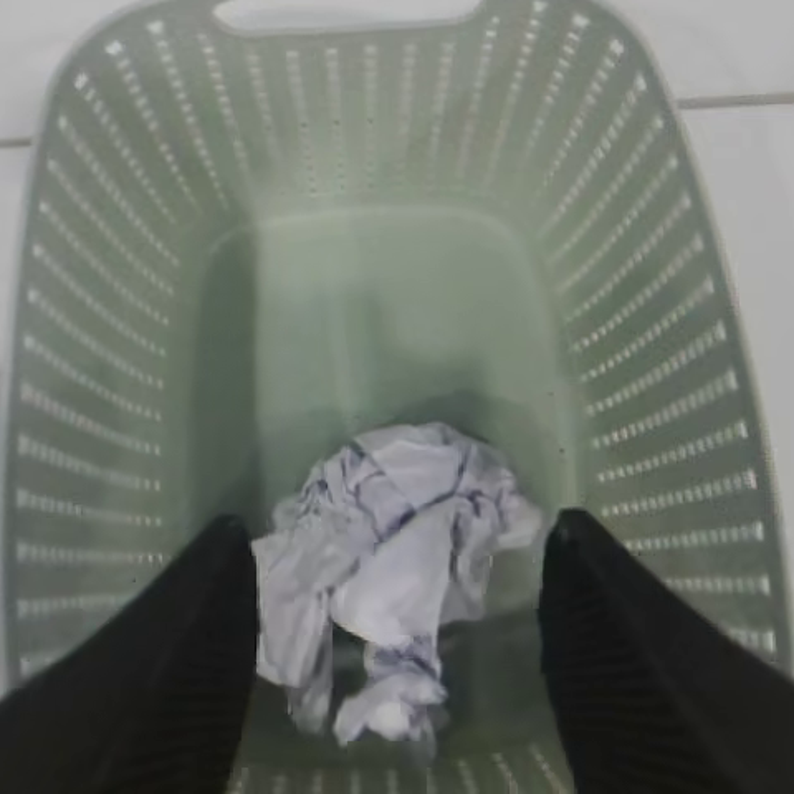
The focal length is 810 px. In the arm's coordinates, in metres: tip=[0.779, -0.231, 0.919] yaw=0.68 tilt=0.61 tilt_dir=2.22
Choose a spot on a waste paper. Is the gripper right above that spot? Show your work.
Waste paper: pixel (384, 571)
Where the gripper would land: (380, 528)
Error right in the image ≈ 0.000 m
Error up in the image ≈ -0.010 m
Image right, in the arm's axes = (cos(yaw), sin(yaw)) = (cos(0.68), sin(0.68)) = (0.778, 0.629)
Image up, in the arm's axes = (-sin(yaw), cos(yaw)) = (-0.629, 0.778)
Move = error right * image right + error up * image up = 0.000 * (0.778, 0.629) + (-0.010) * (-0.629, 0.778) = (0.006, -0.008) m
New position = tip + move = (0.779, -0.231) + (0.006, -0.008) = (0.785, -0.239) m
Distance to move = sqrt(0.006^2 + (-0.008)^2) = 0.010 m
Lined up (within 0.02 m)? 0.010 < 0.02, so yes
